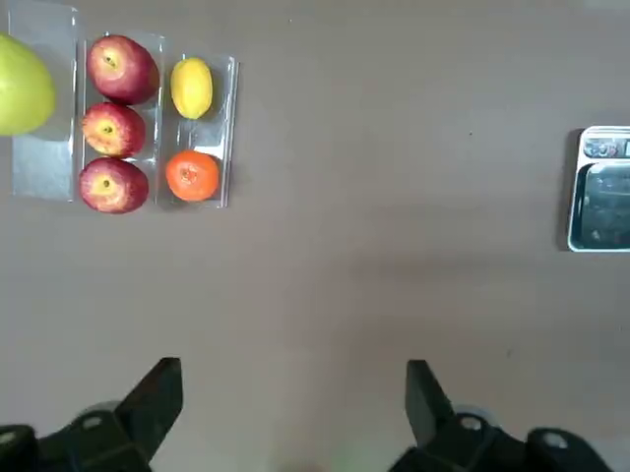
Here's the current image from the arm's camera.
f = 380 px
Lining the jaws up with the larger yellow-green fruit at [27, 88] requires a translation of three hundred eight millimetres to the left and one hundred eighty-three millimetres up.
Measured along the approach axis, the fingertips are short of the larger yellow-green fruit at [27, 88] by two hundred seventy-two millimetres.
